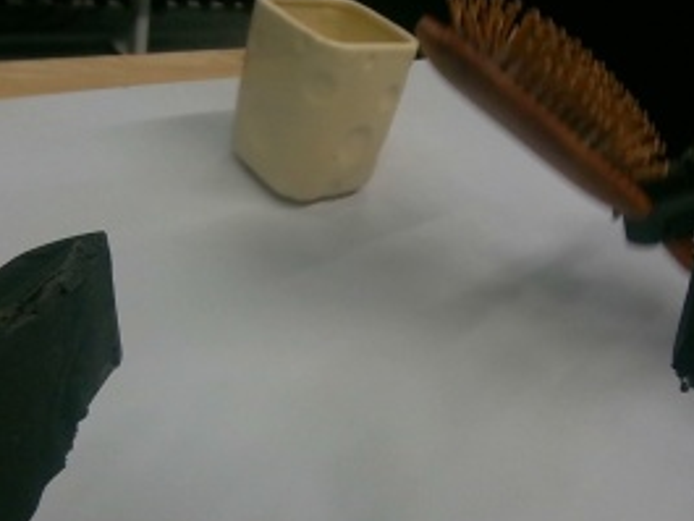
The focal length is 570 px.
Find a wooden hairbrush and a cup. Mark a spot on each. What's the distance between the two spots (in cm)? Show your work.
Wooden hairbrush: pixel (504, 53), depth ≈ 24.4 cm
Cup: pixel (328, 58), depth ≈ 30.9 cm
Offset in the image plane ≈ 7.9 cm
Depth offset = 30.9 - 24.4 = 6.5 cm
Straight-line distance = √(offset in the image plane² + depth offset²) = √(7.9² + 6.5²) = 10.2 cm
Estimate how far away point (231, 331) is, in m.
0.27
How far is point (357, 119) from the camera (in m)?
0.34
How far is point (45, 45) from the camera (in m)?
1.76
